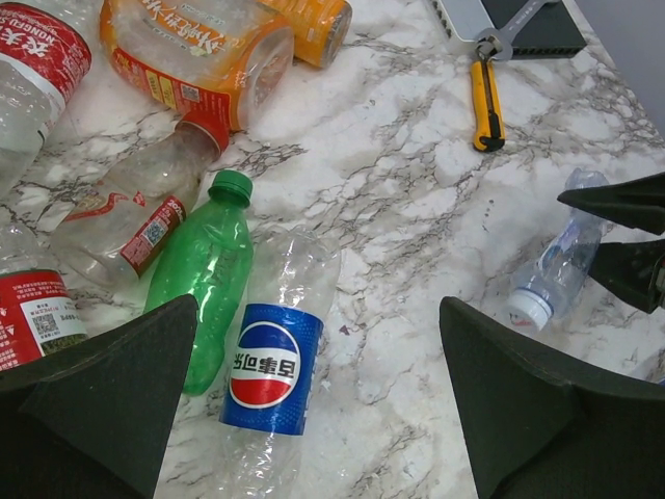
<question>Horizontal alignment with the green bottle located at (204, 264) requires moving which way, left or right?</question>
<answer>left</answer>
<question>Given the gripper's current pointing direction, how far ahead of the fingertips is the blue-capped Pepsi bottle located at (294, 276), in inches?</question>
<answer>3.5 in</answer>
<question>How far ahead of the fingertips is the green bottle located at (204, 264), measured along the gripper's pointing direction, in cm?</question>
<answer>8.1 cm</answer>
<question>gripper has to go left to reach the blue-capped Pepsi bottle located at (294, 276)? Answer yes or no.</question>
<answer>yes</answer>
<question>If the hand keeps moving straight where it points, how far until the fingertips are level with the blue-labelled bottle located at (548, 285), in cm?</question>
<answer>9.7 cm</answer>
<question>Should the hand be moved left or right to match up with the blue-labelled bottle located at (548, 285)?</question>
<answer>right</answer>
